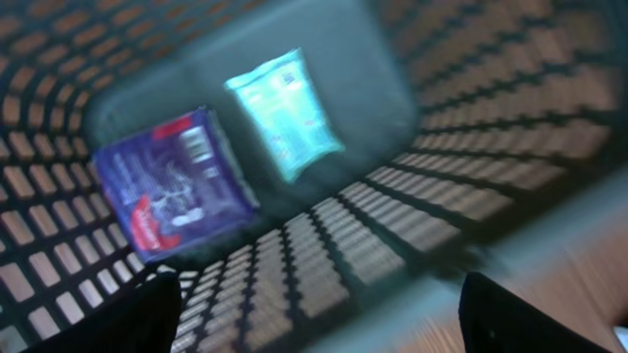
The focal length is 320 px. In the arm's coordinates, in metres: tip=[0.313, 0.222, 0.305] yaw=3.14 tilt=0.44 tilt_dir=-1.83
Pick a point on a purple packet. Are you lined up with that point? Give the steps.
Purple packet: pixel (180, 201)
Where the gripper would land: (285, 197)
Gap right in the image ≈ -0.104 m
Gap up in the image ≈ 0.001 m
Image right, in the arm's axes = (cos(yaw), sin(yaw)) = (cos(3.14), sin(3.14)) = (-1.000, 0.002)
Image up, in the arm's axes = (-sin(yaw), cos(yaw)) = (-0.002, -1.000)
Move = gap right × image right + gap up × image up = -0.104 × (-1.000, 0.002) + 0.001 × (-0.002, -1.000) = (0.104, -0.001) m
New position = tip + move = (0.313, 0.222) + (0.104, -0.001) = (0.417, 0.221) m
Distance to move = √(0.104² + (-0.001)²) = 0.104 m
Lined up (within 0.02 m)? 0.104 ≥ 0.02, so no
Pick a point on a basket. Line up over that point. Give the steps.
Basket: pixel (469, 86)
Where the gripper would land: (285, 197)
Gap right in the image ≈ 0.163 m
Gap up in the image ≈ 0.111 m
Image right, in the arm's axes = (cos(yaw), sin(yaw)) = (cos(3.14), sin(3.14)) = (-1.000, 0.002)
Image up, in the arm's axes = (-sin(yaw), cos(yaw)) = (-0.002, -1.000)
Move = gap right × image right + gap up × image up = 0.163 × (-1.000, 0.002) + 0.111 × (-0.002, -1.000) = (-0.163, -0.111) m
New position = tip + move = (0.313, 0.222) + (-0.163, -0.111) = (0.150, 0.111) m
Distance to move = √((-0.163)² + (-0.111)²) = 0.197 m
Already lined up (within 0.02 m)? 0.197 ≥ 0.02, so no
